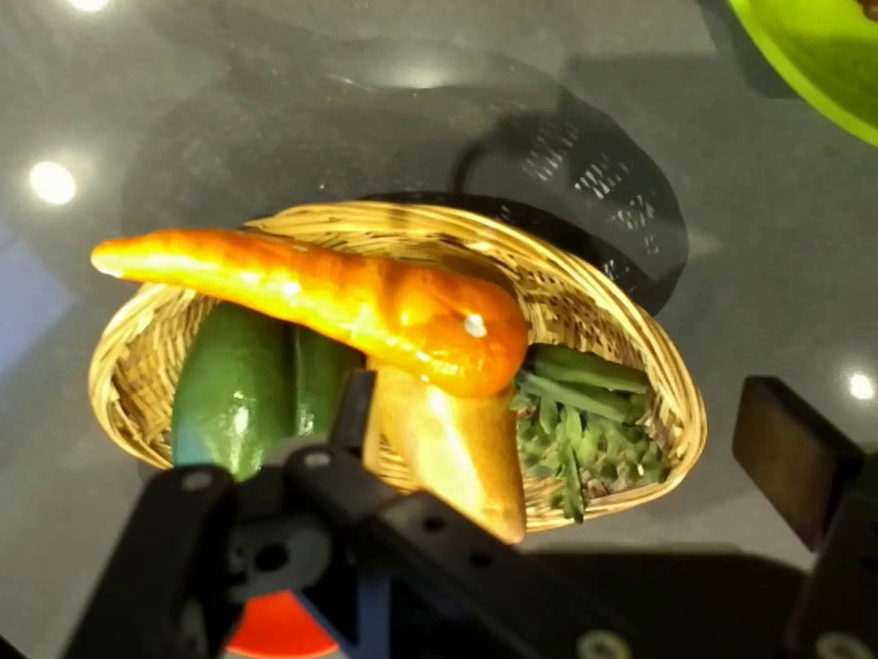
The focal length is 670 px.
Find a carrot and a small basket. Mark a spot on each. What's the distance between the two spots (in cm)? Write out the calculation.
Carrot: at (431, 318), depth ≈ 21.4 cm
Small basket: at (572, 286), depth ≈ 22.6 cm
Gap across the image ≈ 4.9 cm
Depth gap = 22.6 - 21.4 = 1.2 cm
Total distance = √(gap across the image² + depth gap²) = √(4.9² + 1.2²) = 5.0 cm
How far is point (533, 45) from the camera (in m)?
0.24
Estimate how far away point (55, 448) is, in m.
0.42
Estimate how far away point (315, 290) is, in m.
0.21
